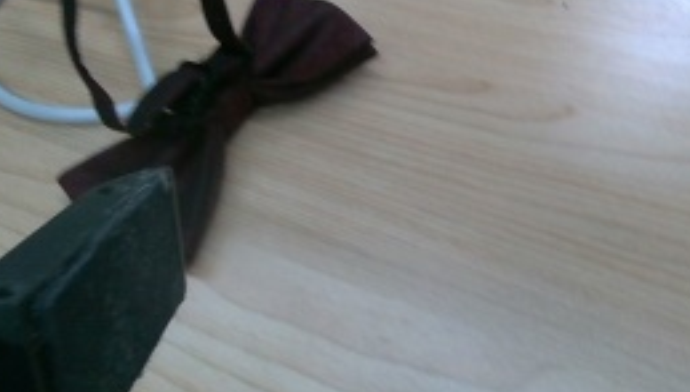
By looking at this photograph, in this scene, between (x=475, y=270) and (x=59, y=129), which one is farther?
(x=59, y=129)

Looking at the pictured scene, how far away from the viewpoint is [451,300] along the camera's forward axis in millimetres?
177

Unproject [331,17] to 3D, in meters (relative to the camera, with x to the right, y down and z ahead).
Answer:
(-0.005, -0.072, 0.229)

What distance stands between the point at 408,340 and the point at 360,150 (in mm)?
71

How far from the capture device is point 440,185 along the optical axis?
0.199 m

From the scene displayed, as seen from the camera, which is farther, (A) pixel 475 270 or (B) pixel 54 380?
(A) pixel 475 270

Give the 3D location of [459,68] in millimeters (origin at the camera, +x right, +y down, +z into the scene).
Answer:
(46, -51, 226)

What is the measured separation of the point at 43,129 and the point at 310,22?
0.362 feet

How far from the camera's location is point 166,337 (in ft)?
0.599

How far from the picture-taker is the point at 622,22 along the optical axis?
9.03 inches

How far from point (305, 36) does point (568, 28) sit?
0.109m

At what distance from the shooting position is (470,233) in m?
0.188

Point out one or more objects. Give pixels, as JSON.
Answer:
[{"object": "bow tie", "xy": [233, 89]}]

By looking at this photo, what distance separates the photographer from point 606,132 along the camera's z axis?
0.663ft

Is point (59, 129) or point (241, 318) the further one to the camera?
point (59, 129)

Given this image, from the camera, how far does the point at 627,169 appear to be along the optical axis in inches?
7.61

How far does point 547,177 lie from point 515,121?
26 millimetres

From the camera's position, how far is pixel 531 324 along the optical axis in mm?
170
